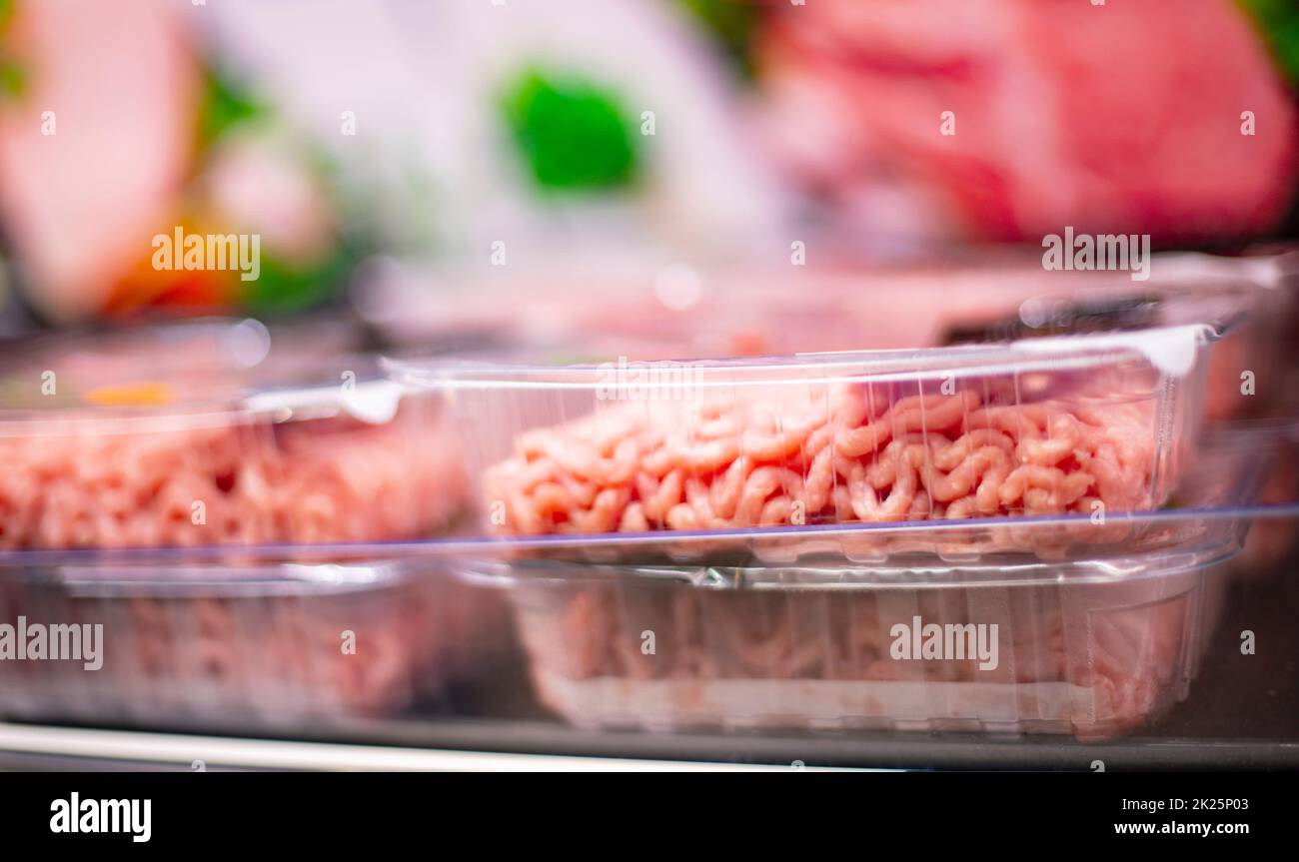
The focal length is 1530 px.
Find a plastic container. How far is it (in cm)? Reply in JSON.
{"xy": [884, 620], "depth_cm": 37.4}
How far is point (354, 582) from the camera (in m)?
0.418
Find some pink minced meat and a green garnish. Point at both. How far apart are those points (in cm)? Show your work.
Pink minced meat: at (822, 462), depth ≈ 36.8 cm
Green garnish: at (571, 131), depth ≈ 63.7 cm
Gap in the image plane ≈ 15.2 cm
Depth gap = 63.7 - 36.8 = 26.9 cm
Total distance = √(gap in the image plane² + depth gap²) = √(15.2² + 26.9²) = 30.9 cm
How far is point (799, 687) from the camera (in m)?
0.383
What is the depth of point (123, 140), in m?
0.675
